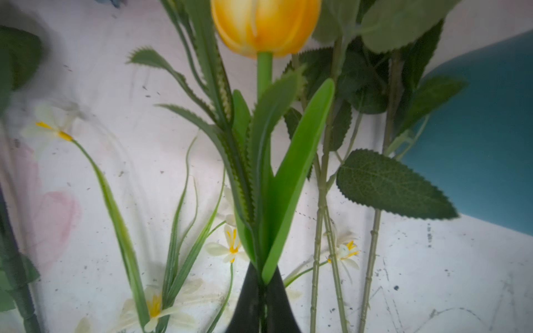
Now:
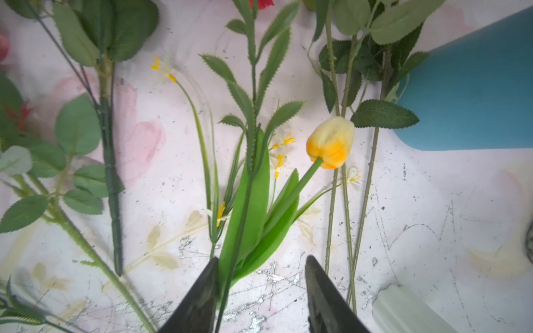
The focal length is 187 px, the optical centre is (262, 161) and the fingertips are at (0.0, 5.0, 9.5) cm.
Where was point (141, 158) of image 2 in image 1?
[55, 237]
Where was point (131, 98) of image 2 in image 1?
[31, 164]
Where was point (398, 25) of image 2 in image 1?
[411, 13]
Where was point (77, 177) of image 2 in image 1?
out of view
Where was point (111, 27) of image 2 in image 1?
out of view
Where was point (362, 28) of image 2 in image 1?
[343, 27]
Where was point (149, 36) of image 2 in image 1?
[29, 80]
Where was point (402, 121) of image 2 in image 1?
[423, 205]
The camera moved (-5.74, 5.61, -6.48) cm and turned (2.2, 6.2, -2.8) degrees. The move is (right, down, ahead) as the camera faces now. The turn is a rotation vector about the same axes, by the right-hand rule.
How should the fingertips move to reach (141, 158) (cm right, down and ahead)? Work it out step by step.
In image 1: (55, 237)
Lens distortion: small
Without the rotation = (55, 237) rotated by (-2.2, -6.2, 2.8) degrees = (-5, 245)
Disparity in x = -5 − 141 = -146 px
Pixels from centre = -5 − 262 = -267 px
Depth = (focal length × move right − pixels from centre × move ahead) ÷ disparity = (187 × (-5.74) − (-267) × (-6.48)) ÷ (-146) = (-1073.38 − 1730.16) ÷ (-146) = -2803.54 ÷ (-146) = 19.2 cm
Right of the camera = (x − centre x) × depth ÷ focal length = (141 − 262) × 19.2 ÷ 187 = -12.4 cm
Down from the camera = (y − centre y) × depth ÷ focal length = (158 − 161) × 19.2 ÷ 187 = -0.3 cm
Offset = (right, down, depth) − fingertips = (-12.4, -0.3, 19.2) − (0.0, 5.0, 9.5) = (-12.4, -5.3, 9.7) cm
Between the fingers? no
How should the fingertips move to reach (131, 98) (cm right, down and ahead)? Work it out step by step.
In image 1: (31, 164)
Lens distortion: small
Without the rotation = (31, 164) rotated by (-2.2, -6.2, 2.8) degrees = (-28, 159)
Disparity in x = -28 − 131 = -159 px
Pixels from centre = -28 − 262 = -290 px
Depth = (focal length × move right − pixels from centre × move ahead) ÷ disparity = (187 × (-5.74) − (-290) × (-6.48)) ÷ (-159) = (-1073.38 − 1879.2) ÷ (-159) = -2952.58 ÷ (-159) = 18.6 cm
Right of the camera ≈ -13.1 cm
Down from the camera ≈ -5.9 cm
Offset = (right, down, depth) − fingertips = (-13.1, -5.9, 18.6) − (0.0, 5.0, 9.5) = (-13.1, -10.9, 9.1) cm
Between the fingers? no
